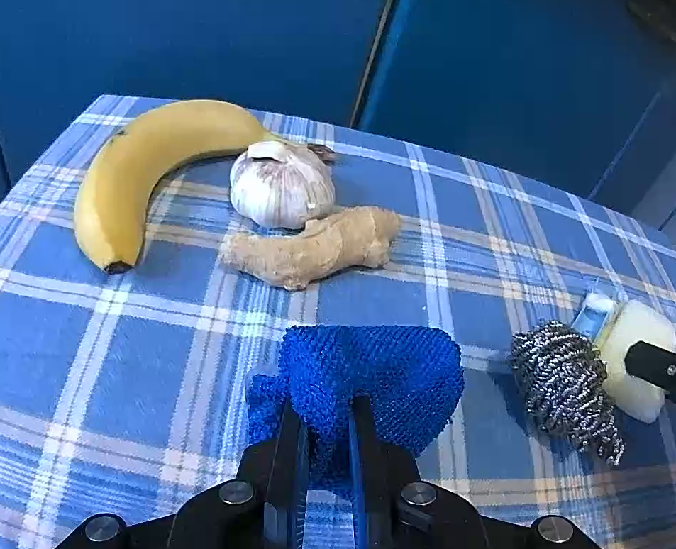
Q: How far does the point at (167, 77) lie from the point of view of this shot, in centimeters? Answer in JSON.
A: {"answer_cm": 34.7}
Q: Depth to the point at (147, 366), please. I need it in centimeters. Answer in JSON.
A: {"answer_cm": 16.0}
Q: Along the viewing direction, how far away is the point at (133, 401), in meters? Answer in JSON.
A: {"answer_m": 0.149}
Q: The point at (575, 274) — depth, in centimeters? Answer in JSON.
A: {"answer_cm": 26.6}
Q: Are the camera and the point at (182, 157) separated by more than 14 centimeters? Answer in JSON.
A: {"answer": true}
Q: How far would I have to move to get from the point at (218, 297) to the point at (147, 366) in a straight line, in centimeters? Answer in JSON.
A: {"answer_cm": 4.6}
